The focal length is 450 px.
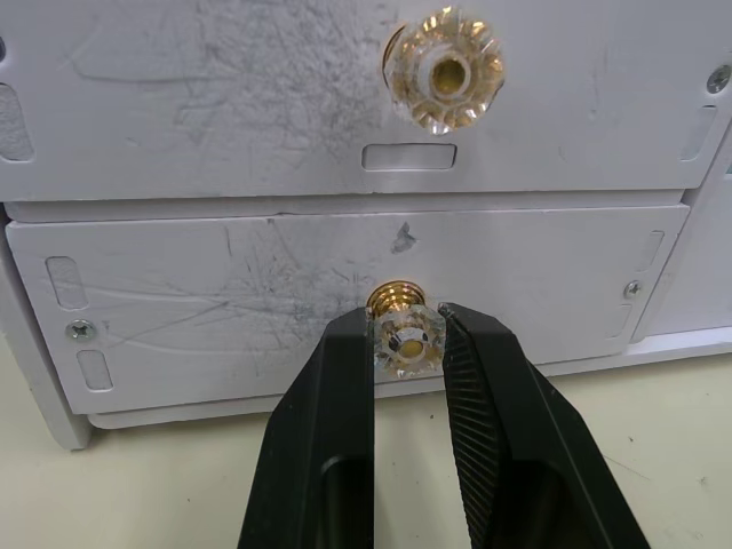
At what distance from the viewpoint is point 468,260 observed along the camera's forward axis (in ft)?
0.342

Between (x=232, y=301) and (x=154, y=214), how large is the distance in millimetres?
23

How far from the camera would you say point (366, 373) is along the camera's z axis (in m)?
0.073

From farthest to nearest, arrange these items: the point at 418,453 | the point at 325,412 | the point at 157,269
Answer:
the point at 418,453, the point at 157,269, the point at 325,412

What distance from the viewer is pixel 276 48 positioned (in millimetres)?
72

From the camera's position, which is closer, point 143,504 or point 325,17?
point 325,17

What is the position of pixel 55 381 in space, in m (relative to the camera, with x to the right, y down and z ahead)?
(-0.070, 0.024, 0.101)

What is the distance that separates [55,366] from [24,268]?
0.026 meters

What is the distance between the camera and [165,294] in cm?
9.2

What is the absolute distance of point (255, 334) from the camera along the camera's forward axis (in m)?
0.102

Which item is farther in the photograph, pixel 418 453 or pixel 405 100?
pixel 418 453

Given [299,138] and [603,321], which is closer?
[299,138]

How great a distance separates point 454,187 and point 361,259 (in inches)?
0.96

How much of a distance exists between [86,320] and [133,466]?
45 mm

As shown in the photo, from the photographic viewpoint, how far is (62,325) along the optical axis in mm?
93

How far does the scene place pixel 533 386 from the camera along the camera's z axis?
69 millimetres

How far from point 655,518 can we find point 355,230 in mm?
105

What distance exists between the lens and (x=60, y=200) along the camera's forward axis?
0.260 feet

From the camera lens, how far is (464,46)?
0.075 metres

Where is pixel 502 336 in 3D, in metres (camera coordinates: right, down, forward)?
(0.025, 0.012, 0.082)

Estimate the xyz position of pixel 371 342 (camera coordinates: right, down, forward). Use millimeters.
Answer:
(1, 13, 85)

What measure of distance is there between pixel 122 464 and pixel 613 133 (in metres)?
0.140

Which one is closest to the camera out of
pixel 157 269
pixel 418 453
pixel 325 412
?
pixel 325 412
